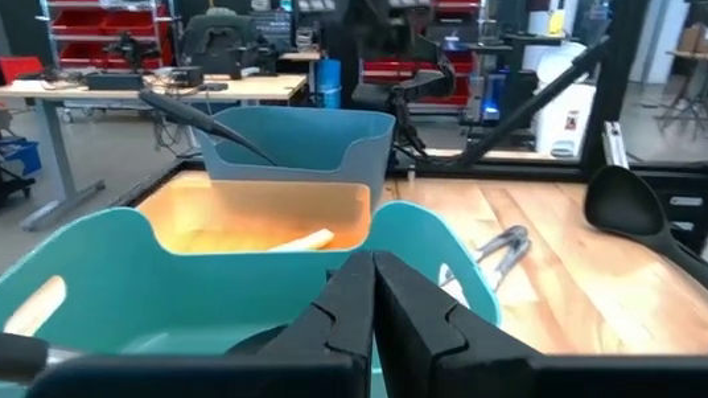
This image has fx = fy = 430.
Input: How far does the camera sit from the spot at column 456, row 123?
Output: 3.832 metres
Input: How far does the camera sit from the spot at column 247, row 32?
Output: 2.689 metres
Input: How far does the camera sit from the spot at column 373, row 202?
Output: 0.607 metres
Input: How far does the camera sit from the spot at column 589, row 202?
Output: 0.587 metres
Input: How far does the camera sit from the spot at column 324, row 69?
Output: 3.508 metres
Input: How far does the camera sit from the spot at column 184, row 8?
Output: 3.873 metres
